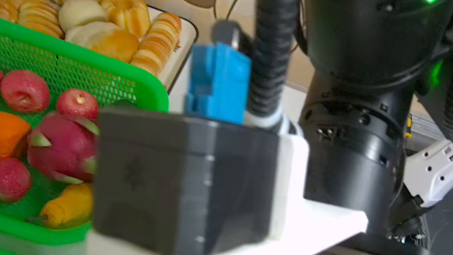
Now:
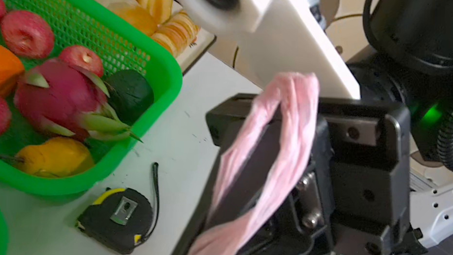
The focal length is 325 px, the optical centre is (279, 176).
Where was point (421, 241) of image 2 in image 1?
[423, 205]
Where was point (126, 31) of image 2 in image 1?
[108, 64]
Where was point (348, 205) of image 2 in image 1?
moved
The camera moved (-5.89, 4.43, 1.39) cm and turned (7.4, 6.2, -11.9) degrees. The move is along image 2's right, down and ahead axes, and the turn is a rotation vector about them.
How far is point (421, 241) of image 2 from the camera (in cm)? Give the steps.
Same point in image 1: (423, 205)
Lens distortion: small
Without the rotation = (423, 205) rotated by (-7.4, -6.2, 11.9) degrees = (373, 271)
Disparity in x = 373 - 421 = -48 px
Pixels from centre = 373 - 279 = 94 px
Depth = (focal length * move right - pixels from centre * move ahead) / disparity = (325 * (-5.89) - 94 * 1.39) / (-48) = (-1914.25 - 130.66) / (-48) = -2044.91 / (-48) = 42.6 cm
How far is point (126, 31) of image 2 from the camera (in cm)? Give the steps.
Same point in image 1: (108, 64)
Lens distortion: small, but non-square pixels can throw off triangulation
Estimated depth ≈ 46.2 cm
